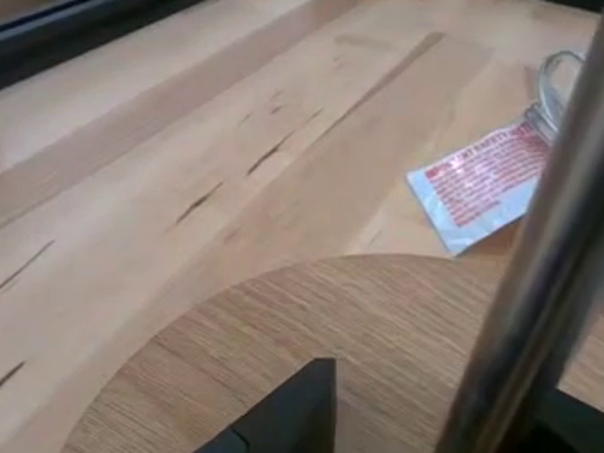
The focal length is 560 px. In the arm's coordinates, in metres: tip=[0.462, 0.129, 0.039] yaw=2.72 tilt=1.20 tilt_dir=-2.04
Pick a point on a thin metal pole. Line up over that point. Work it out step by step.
Thin metal pole: pixel (579, 235)
Going straight down, the gripper lands at: (401, 417)
Gap right in the image ≈ 0.005 m
Gap up in the image ≈ -0.026 m (measured parallel to the ground, though from here the point appears above the landing spot)
Image right, in the arm's axes = (cos(yaw), sin(yaw)) = (cos(2.72), sin(2.72)) = (-0.912, 0.409)
Image up, in the arm's axes = (-sin(yaw), cos(yaw)) = (-0.409, -0.912)
Move = gap right * image right + gap up * image up = 0.005 * (-0.912, 0.409) + (-0.026) * (-0.409, -0.912) = (0.006, 0.026) m
New position = tip + move = (0.462, 0.129) + (0.006, 0.026) = (0.468, 0.155) m
Length of the move = sqrt(0.006^2 + 0.026^2) = 0.027 m
Lined up already (within 0.02 m)? 0.027 >= 0.02, so no
